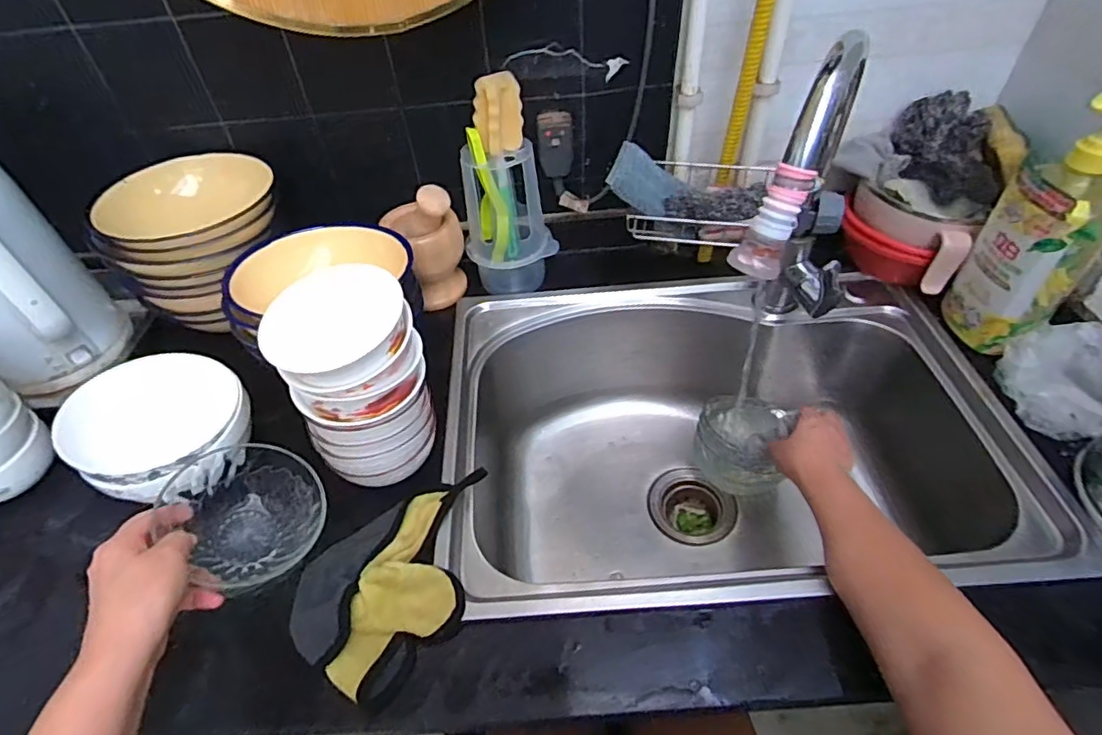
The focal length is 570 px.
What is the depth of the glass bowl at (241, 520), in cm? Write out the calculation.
Opposite edges: (190, 559), (325, 491)
Physical span: about 12.6 cm
Span in pixels = sqrt((325 - 190)^2 + (559 - 491)^2) = 151 px
Depth = focal length * physical span / span in pixels = 570 * 12.6 / 151 = 47.6 cm
